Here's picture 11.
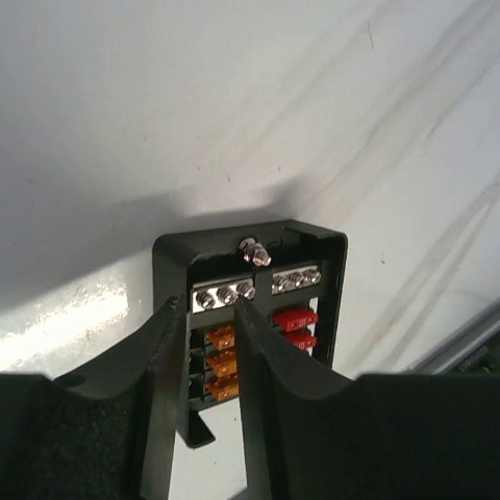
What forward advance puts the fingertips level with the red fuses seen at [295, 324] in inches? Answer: 0.4
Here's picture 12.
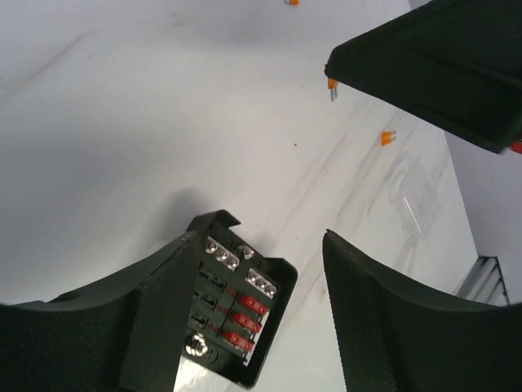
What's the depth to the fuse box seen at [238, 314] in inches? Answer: 8.1
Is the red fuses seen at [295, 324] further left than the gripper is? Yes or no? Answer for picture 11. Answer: No.
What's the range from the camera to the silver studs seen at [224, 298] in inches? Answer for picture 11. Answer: 6.4
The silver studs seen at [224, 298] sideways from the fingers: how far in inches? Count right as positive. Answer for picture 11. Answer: +0.4
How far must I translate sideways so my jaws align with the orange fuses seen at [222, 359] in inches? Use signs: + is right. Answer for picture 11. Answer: +0.4
